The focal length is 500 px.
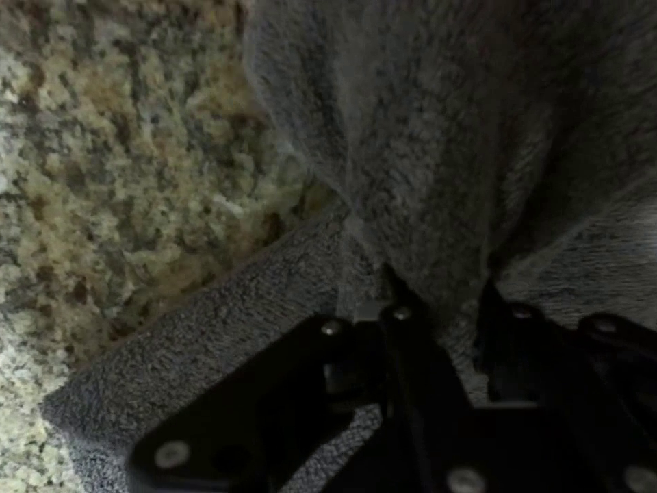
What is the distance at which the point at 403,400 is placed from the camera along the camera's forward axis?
89 millimetres

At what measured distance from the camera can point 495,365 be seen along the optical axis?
134 millimetres

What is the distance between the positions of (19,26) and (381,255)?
0.511 feet

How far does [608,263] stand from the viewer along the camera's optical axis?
189mm

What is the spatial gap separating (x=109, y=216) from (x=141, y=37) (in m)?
0.071

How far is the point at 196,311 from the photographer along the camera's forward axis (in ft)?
0.652

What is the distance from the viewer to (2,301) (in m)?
0.220

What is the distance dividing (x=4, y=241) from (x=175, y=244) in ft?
0.229

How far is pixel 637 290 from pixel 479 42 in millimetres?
131

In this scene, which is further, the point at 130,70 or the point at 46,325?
the point at 46,325

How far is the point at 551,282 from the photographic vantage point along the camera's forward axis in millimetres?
191

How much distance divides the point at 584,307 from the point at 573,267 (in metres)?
0.019

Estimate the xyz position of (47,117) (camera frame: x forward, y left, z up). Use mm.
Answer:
(195, 107, 49)

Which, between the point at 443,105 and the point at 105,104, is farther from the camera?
the point at 105,104

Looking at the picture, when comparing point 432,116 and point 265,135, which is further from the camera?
point 265,135

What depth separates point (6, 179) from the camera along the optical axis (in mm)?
203

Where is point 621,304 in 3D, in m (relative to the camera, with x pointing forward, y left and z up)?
(0.197, -0.117, -0.023)

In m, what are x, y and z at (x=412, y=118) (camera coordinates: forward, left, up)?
(0.131, -0.022, 0.034)

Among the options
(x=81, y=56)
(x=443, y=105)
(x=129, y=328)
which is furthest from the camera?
(x=129, y=328)

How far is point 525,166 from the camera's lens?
0.142m

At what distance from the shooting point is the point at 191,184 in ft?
0.664

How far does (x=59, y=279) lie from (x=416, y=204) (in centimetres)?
16.1

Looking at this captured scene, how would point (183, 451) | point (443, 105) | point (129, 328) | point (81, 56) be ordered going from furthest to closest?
point (129, 328)
point (81, 56)
point (443, 105)
point (183, 451)
